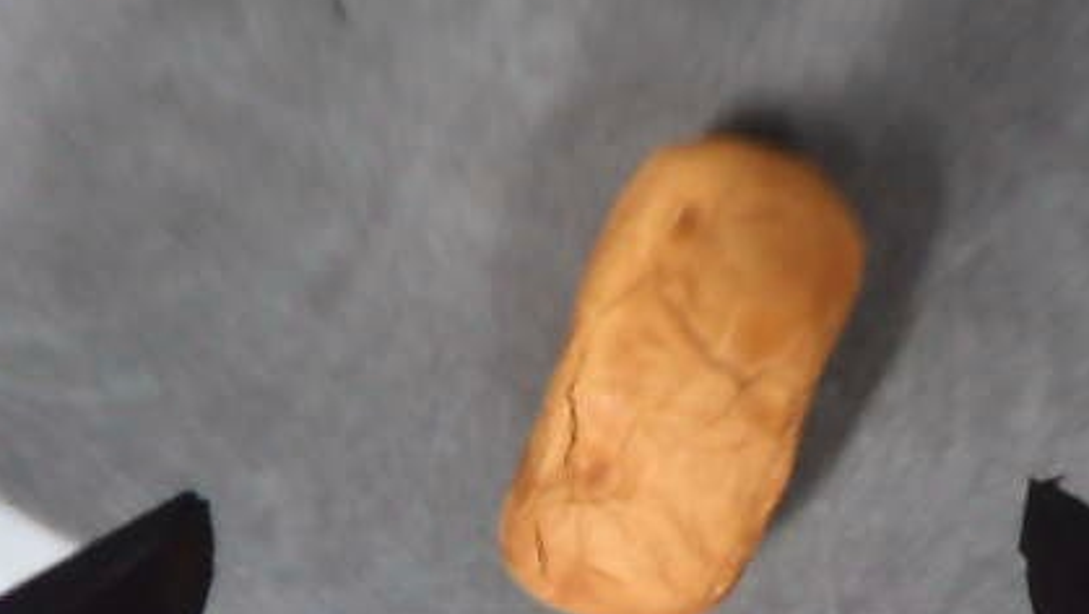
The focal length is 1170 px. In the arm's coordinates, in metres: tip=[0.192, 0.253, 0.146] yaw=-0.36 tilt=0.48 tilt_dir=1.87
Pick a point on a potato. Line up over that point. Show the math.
Potato: at (687, 378)
Where the gripper would land: (756, 428)
Offset right in the picture ≈ -0.012 m
Offset up in the picture ≈ 0.008 m
Picture right, in the arm's axes = (cos(yaw), sin(yaw)) = (cos(-0.36), sin(-0.36)) = (0.936, -0.352)
Picture up, in the arm's axes = (-sin(yaw), cos(yaw)) = (0.352, 0.936)
Move = offset right × picture right + offset up × picture up = -0.012 × (0.936, -0.352) + 0.008 × (0.352, 0.936) = (-0.008, 0.012) m
New position = tip + move = (0.192, 0.253) + (-0.008, 0.012) = (0.184, 0.265) m
Distance to move = √((-0.008)² + 0.012²) = 0.014 m
Lined up already (within 0.02 m)? 0.014 < 0.02, so yes
